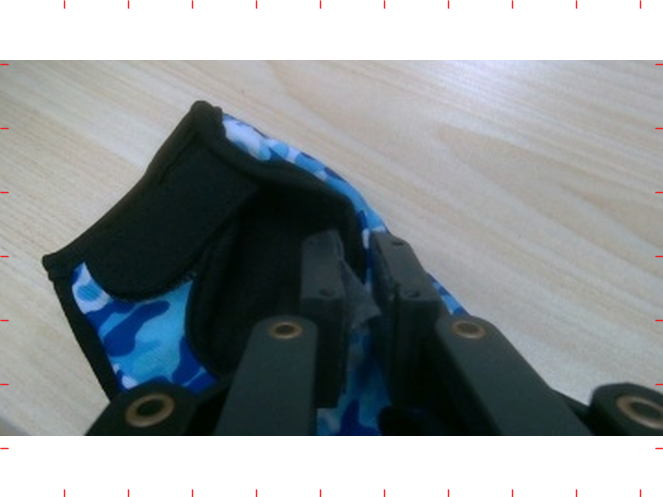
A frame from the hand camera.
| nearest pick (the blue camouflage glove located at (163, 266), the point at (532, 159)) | the blue camouflage glove located at (163, 266) |
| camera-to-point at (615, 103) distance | 144 mm |
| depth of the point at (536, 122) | 141 mm |
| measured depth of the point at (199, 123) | 114 mm |
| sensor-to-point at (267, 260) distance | 91 mm |
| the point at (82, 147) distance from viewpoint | 139 mm |
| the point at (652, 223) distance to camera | 126 mm |
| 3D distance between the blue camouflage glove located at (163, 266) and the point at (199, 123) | 43 mm |
